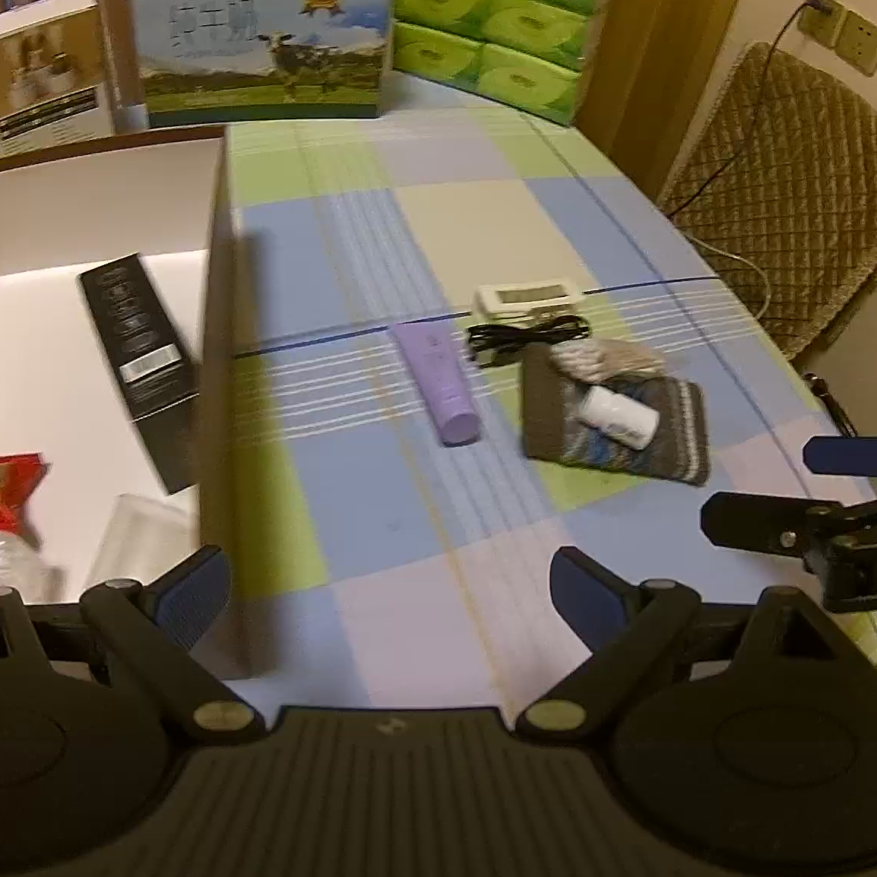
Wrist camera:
**What's the grasp width for the lilac cylindrical tube in millimetres?**
34 millimeters.

**I'd like the distance from the camera to the lilac cylindrical tube. [millimetres]**
360 millimeters.

**Which one is less deep in the scene, the long black carton or the grey striped knitted cloth?**
The long black carton.

**Can you see whether the red foil packet or the checked blue-and-green worktop is farther from the camera?**
The checked blue-and-green worktop.

